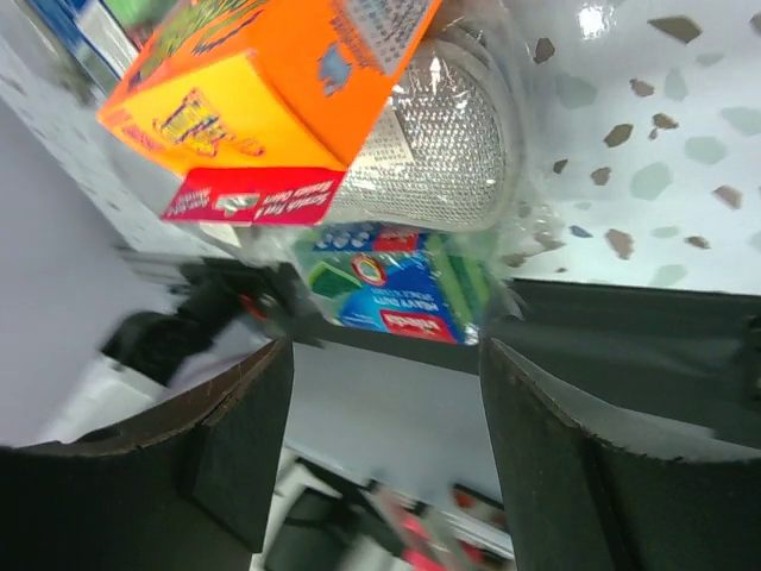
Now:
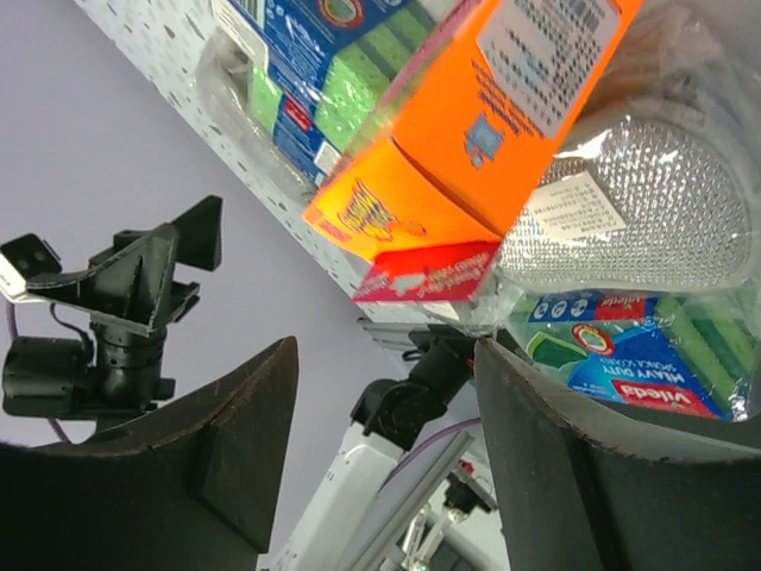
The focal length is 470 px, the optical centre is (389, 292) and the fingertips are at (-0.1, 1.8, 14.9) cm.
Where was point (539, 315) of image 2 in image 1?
[323, 245]
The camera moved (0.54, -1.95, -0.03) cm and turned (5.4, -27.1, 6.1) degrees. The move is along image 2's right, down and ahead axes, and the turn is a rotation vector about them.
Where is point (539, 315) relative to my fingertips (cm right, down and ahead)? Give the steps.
Same point in image 1: (323, 245)
Lens distortion: small
Without the rotation = (323, 245) rotated by (-5.4, 27.1, -6.1) degrees = (549, 284)
Shift in y = 284 − 315 = -31 px
Pixels from centre = 284 − 292 = -8 px
Depth = (focal length × move down − pixels from centre × move ahead) / shift = (470 × (-1.95) − (-8) × (-0.03)) / (-31) = (-916.5 − 0.24) / (-31) = -916.74 / (-31) = 29.6 cm
Right of the camera = (x − centre x) × depth / focal length = (539 − 389) × 29.6 / 470 = 9.4 cm
Down from the camera = (y − centre y) × depth / focal length = (315 − 292) × 29.6 / 470 = 1.4 cm
From the fingertips = (right, down, depth) − fingertips = (9.4, 1.4, 29.6) − (-0.1, 1.8, 14.9) = (9.5, -0.4, 14.7) cm
Would the fingertips close on that exact spot? no
